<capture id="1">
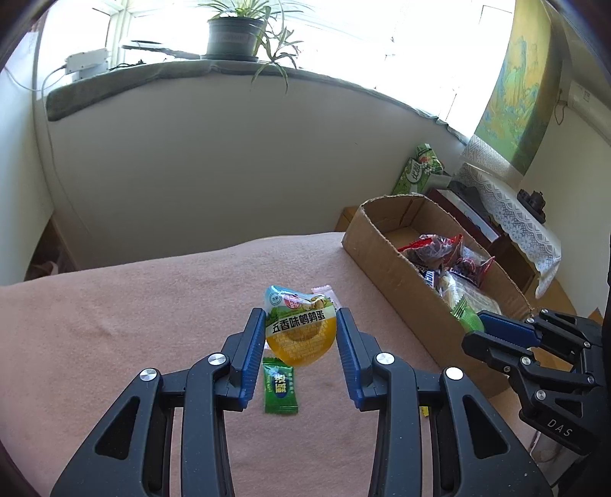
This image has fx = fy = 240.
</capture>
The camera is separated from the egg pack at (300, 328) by 11.5 cm.
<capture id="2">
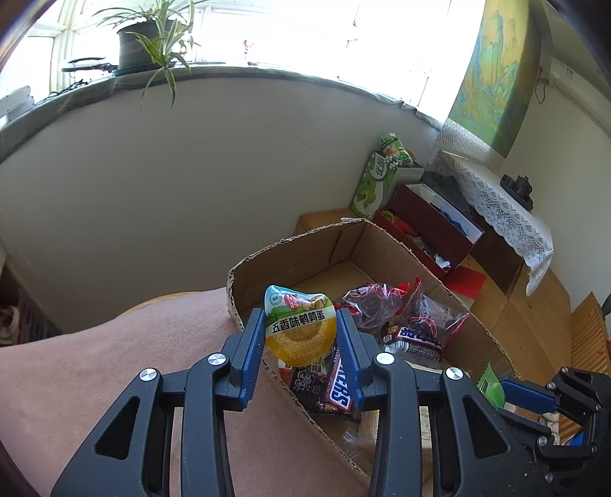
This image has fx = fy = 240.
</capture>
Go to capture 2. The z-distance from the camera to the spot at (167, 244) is 56.3 cm.
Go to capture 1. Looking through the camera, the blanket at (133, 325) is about 16.0 cm away.
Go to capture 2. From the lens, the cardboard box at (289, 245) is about 19.8 cm away.
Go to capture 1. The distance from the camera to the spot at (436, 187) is 79.5 cm.
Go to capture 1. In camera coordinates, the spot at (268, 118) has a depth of 50.5 cm.
